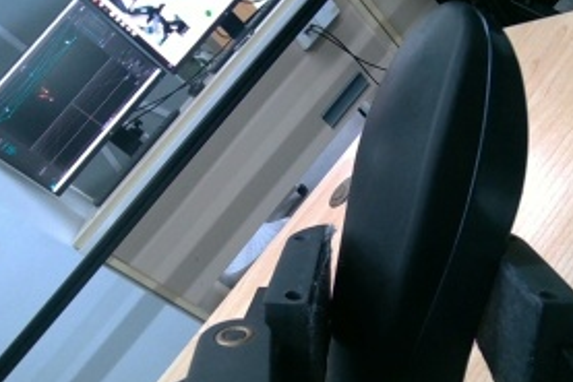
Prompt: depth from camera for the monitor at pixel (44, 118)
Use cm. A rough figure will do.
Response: 160 centimetres or so.

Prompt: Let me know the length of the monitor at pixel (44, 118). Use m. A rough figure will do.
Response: That's around 0.60 metres.

